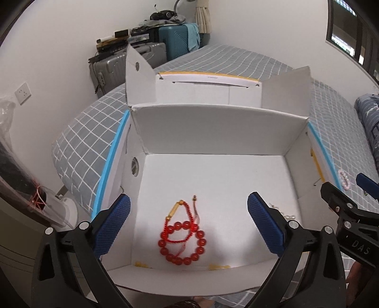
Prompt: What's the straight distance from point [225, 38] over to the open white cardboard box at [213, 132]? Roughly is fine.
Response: Roughly 118 centimetres.

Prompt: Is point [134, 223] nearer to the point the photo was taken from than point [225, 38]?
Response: Yes.

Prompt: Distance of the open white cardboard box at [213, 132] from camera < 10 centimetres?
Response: No.

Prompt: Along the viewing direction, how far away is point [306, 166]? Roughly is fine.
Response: Roughly 22 centimetres.

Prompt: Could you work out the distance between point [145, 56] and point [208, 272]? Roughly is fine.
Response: Roughly 92 centimetres.

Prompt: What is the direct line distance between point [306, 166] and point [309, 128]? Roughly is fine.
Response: Roughly 7 centimetres.

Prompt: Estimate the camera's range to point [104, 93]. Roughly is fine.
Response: Roughly 65 centimetres.

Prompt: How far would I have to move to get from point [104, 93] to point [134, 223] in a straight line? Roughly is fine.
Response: Roughly 73 centimetres.

